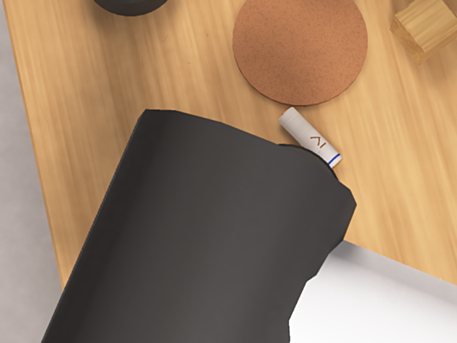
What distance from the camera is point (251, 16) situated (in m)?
0.940

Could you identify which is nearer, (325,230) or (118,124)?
(325,230)

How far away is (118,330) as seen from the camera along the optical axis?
1.221 ft

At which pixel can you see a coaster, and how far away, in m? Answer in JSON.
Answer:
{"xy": [300, 48], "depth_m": 0.935}

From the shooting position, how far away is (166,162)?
386mm

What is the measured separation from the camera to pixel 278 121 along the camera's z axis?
919mm

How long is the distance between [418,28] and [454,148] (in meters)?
0.086

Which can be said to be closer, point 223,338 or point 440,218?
point 223,338

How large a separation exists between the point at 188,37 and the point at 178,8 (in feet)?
0.074

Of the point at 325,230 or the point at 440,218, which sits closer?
the point at 325,230

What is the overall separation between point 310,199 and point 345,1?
1.884ft

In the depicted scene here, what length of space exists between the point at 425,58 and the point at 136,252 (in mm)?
584

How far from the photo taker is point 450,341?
402 mm

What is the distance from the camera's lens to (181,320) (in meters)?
0.371

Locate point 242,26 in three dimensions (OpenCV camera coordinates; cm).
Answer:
(1.0, -10.2, 93.9)

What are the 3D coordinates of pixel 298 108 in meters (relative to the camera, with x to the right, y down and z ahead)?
(0.048, -0.044, 0.930)

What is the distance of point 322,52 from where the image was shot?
935 mm

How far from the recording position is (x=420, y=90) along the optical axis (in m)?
0.933
